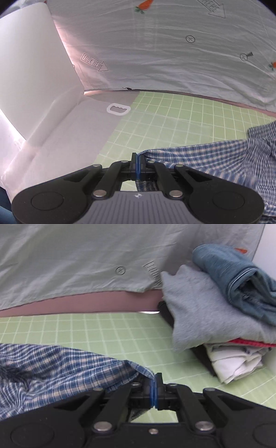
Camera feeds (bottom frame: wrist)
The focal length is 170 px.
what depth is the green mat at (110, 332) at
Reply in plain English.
It's roughly 0.438 m from the lens.
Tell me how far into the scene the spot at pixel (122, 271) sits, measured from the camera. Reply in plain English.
The spot at pixel (122, 271) sits about 0.478 m away.
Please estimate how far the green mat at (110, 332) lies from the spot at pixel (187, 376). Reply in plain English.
Around 0.216 m.
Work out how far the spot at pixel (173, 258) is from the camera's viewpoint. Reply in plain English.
0.466 m.
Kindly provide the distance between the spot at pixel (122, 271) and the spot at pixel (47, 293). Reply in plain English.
I'd say 0.225 m.
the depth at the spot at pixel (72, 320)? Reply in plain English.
About 0.442 m.
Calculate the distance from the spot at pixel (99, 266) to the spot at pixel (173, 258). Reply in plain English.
I get 0.215 m.
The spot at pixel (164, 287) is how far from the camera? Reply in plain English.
0.408 m from the camera.
